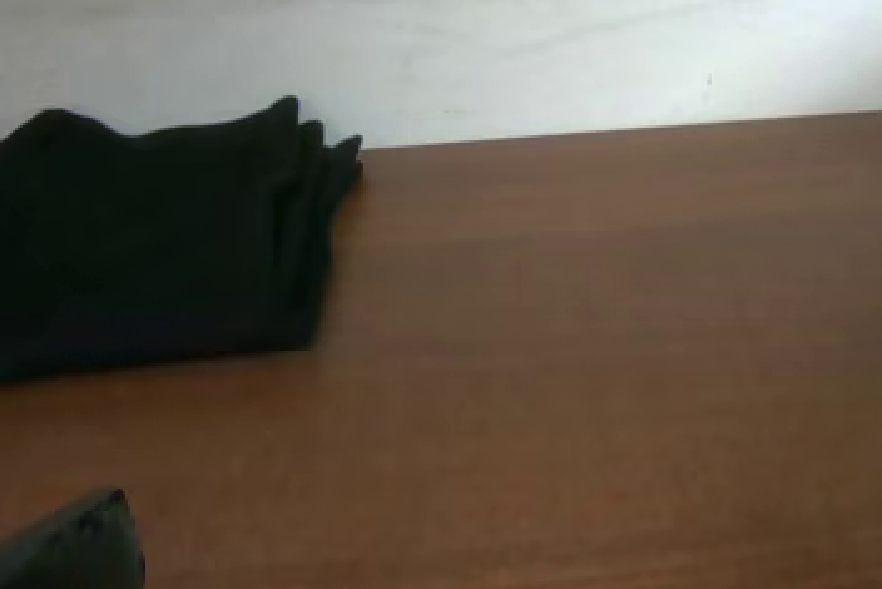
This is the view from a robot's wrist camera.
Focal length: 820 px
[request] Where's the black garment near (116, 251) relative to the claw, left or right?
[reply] For alignment with the black garment, the direction of travel is left.
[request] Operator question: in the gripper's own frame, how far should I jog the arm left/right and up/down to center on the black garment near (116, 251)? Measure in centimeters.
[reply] The sideways and vertical offset from the gripper's axis to the black garment near (116, 251) is 24.6 cm left and 13.9 cm down.
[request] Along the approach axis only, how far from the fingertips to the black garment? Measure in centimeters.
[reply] Along where the gripper points, the separation between its tips and the black garment is 34.8 cm.
